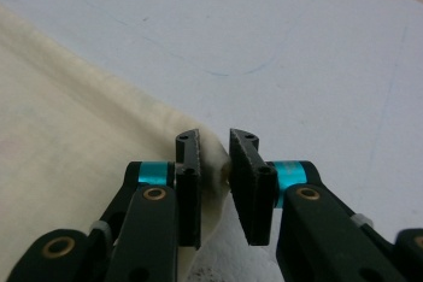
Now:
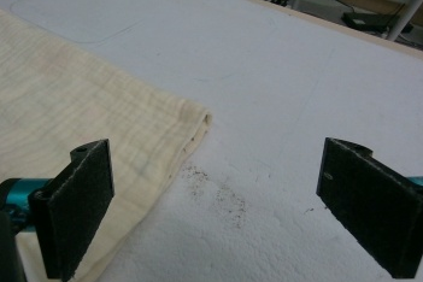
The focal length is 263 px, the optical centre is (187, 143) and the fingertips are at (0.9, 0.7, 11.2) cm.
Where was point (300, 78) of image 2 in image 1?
[367, 79]
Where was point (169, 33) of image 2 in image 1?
out of view
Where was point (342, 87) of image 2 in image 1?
out of view
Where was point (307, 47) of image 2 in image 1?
[371, 22]
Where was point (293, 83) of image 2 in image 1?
[358, 88]
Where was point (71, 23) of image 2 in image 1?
out of view
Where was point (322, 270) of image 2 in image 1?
out of view
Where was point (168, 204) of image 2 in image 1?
out of view
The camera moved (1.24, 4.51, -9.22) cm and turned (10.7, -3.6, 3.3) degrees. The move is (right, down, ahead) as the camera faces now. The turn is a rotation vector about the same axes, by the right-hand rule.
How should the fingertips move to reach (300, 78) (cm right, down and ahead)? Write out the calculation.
Same point in image 1: (367, 79)
Lens distortion: small
With the camera's turn undone = (367, 79) rotated by (-10.7, 3.6, -3.3) degrees = (383, 117)
Parallax in x = 383 - 300 = 83 px
Pixels from centre = 383 - 187 = 196 px
Depth = (focal length * move right - pixels from centre * move ahead) / parallax = (263 * 1.24 - 196 * (-9.22)) / 83 = (326.12 - (-1807.12)) / 83 = 2133.24 / 83 = 25.7 cm
Right of the camera = (x - centre x) * depth / focal length = (300 - 187) * 25.7 / 263 = 11.0 cm
Down from the camera = (y - centre y) * depth / focal length = (78 - 143) * 25.7 / 263 = -6.4 cm
From the fingertips = (right, down, depth) - fingertips = (11.0, -6.4, 25.7) - (0.9, 0.7, 11.2) = (10.1, -7.1, 14.5) cm
Would the fingertips close on that exact spot? no
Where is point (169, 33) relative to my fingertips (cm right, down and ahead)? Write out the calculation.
Same point in image 1: out of view, so can't triangulate
Estimated depth: about 29.2 cm
Right of the camera = (x - centre x) * depth / focal length = (169 - 187) * 29.2 / 263 = -2.0 cm
Down from the camera = (y - centre y) * depth / focal length = (33 - 143) * 29.2 / 263 = -12.2 cm
From the fingertips = (right, down, depth) - fingertips = (-2.0, -12.2, 29.2) - (0.9, 0.7, 11.2) = (-2.9, -12.9, 18.0) cm
Would the fingertips close on that exact spot? no
